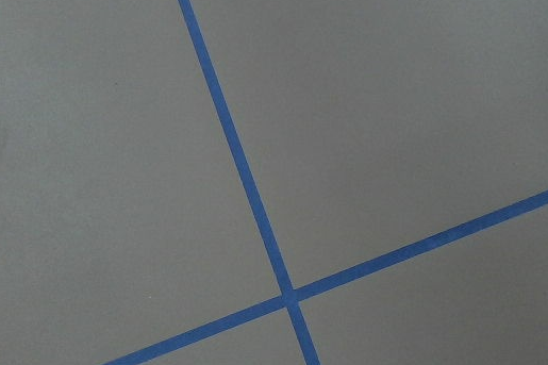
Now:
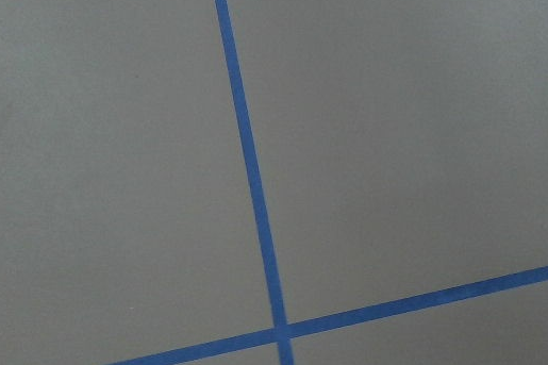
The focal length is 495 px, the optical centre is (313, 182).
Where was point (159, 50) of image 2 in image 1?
[135, 55]
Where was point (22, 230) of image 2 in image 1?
[38, 242]
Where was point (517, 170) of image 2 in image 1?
[485, 116]
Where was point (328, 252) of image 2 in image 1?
[321, 219]
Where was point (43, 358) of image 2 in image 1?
[77, 354]
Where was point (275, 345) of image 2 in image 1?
[285, 310]
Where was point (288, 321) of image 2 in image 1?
[294, 287]
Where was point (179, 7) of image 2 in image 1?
[147, 12]
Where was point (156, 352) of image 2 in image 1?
[179, 333]
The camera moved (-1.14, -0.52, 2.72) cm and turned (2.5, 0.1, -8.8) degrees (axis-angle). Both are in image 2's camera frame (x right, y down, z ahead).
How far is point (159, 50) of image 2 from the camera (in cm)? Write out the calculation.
Match in image 1: (135, 55)
Lens distortion: small
Corrected for the turn = (135, 55) rotated by (-2.5, -0.1, 8.8) degrees = (156, 52)
Disparity in x = 156 - 159 = -3 px, too small to triangulate
Depth ≈ 42.3 cm
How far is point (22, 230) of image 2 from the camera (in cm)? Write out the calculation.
Match in image 1: (38, 242)
Lens distortion: small
Corrected for the turn = (38, 242) rotated by (-2.5, -0.1, 8.8) degrees = (28, 221)
Disparity in y = 221 - 230 = -9 px, too small to triangulate
Depth ≈ 38.9 cm
